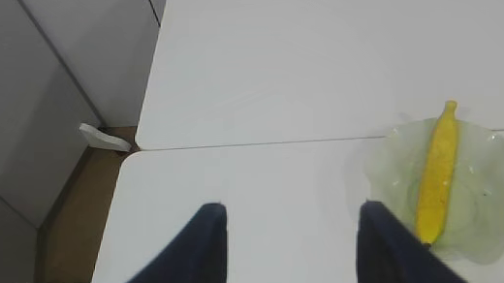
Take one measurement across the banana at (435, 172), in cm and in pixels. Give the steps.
True size ≈ 3.7 cm
Edges: (424, 170), (451, 175)
Size in pixels = √((451 − 424)² + (175 − 170)²) = 27 px
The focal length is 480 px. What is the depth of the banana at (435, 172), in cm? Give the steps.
Distance from the camera = focal length × true size / size in pixels = 480 × 3.7 / 27 = 65.8 cm
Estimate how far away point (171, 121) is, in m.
0.805
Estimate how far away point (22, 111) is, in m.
1.330
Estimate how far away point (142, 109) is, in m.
0.829
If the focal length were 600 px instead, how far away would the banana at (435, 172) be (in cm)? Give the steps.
Distance from the camera = focal length × true size / size in pixels = 600 × 3.7 / 27 = 82.2 cm
